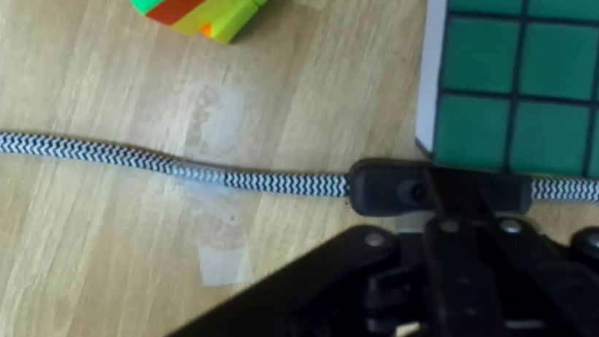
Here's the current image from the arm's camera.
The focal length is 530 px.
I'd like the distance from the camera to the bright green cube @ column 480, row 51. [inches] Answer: I'd say 4.9in.
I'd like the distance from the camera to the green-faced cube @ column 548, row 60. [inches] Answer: I'd say 4.9in.
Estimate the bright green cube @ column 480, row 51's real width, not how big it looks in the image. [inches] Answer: Best guess: 0.7in.
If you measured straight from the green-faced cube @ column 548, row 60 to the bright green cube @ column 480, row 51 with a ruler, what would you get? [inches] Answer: That's roughly 0.6in.
